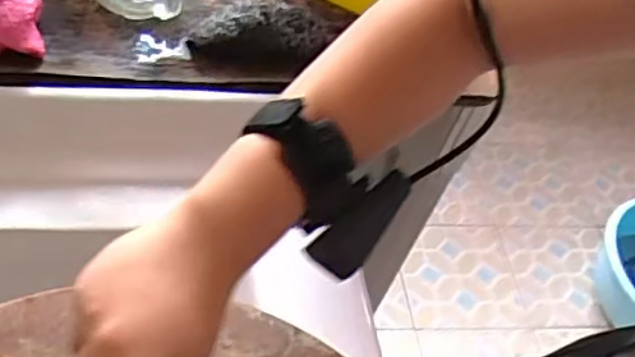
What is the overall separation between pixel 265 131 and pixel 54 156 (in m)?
0.23

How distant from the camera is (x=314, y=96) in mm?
379

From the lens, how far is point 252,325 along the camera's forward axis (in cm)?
43.8

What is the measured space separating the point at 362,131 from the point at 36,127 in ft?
0.90

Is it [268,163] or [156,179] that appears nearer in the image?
[268,163]

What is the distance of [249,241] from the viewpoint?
14.54 inches

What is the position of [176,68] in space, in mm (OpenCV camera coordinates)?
(-114, -89, 580)

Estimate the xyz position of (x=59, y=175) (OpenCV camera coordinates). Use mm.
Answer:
(-196, -2, 538)

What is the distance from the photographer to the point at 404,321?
1488mm

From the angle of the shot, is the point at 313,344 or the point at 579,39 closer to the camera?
the point at 579,39

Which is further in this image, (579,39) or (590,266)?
(590,266)

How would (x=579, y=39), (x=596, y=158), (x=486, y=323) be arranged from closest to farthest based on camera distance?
(x=579, y=39) → (x=486, y=323) → (x=596, y=158)

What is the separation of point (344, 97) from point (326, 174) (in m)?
0.04

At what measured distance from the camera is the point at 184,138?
0.56 m

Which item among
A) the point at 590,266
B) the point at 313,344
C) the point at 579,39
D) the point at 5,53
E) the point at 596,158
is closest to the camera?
the point at 579,39

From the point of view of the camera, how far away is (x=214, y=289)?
35.8cm

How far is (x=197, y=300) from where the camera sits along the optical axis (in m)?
0.35

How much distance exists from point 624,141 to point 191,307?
1.85 metres

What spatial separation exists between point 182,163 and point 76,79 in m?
0.10

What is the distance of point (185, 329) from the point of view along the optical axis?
34.4cm

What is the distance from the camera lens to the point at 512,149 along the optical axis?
6.258 feet

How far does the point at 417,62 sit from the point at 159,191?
255mm

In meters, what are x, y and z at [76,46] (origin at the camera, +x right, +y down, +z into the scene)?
(-0.197, -0.107, 0.577)
